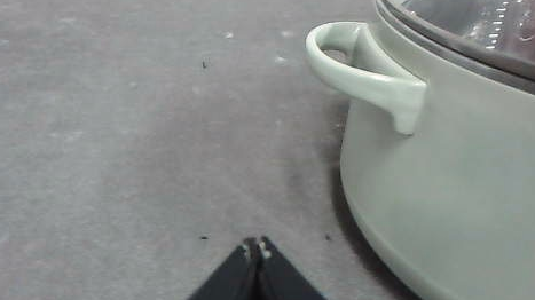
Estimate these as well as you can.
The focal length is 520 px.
**how far should the hand go to the side and up or down to be in front of the lid at (505,1)
I need it in meters. Positive means right and down.**
0.159, -0.043

**gripper to the steamer at (488,206): go left or go right?**
right

**Would the gripper still be short of the lid at (505,1) after advancing 0.51 m in the direction it points? Answer yes or no.**
no

**how much further forward from the jaw tips to the steamer at (488,206)
I need it in meters.**
0.071

